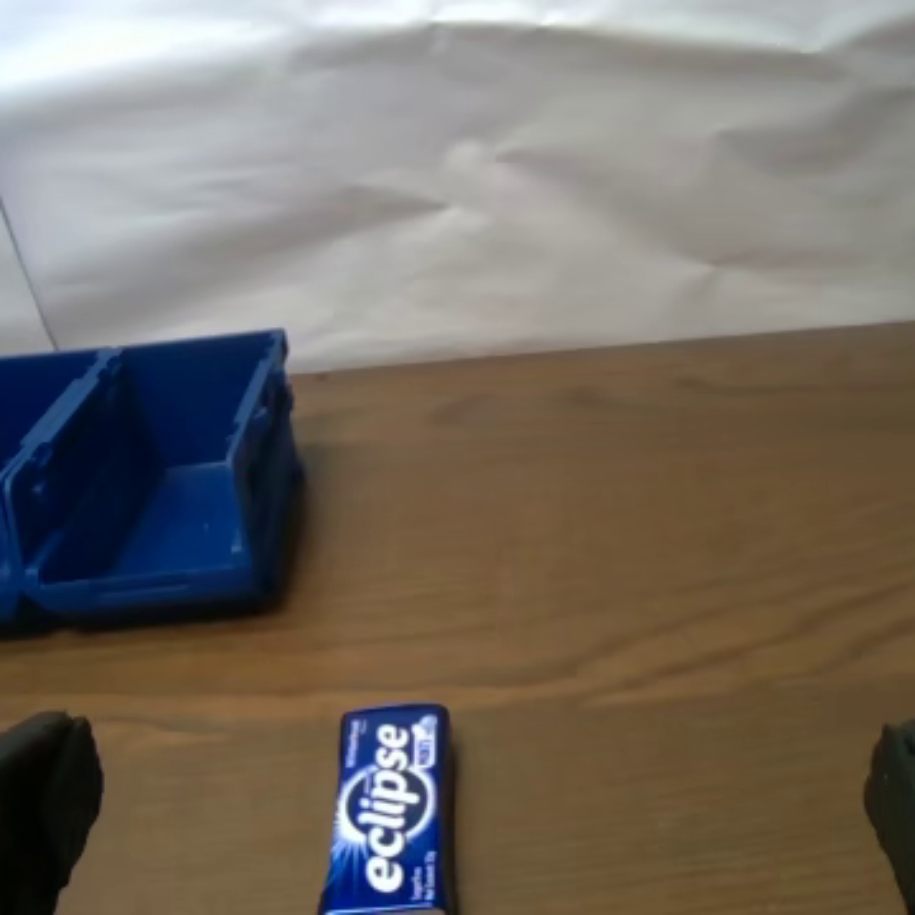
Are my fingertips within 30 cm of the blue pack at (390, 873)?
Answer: yes
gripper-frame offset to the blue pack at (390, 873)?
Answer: 3.1 cm to the left, 14.4 cm down, 8.2 cm forward
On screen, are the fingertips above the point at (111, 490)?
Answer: no
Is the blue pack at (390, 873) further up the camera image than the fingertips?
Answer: no
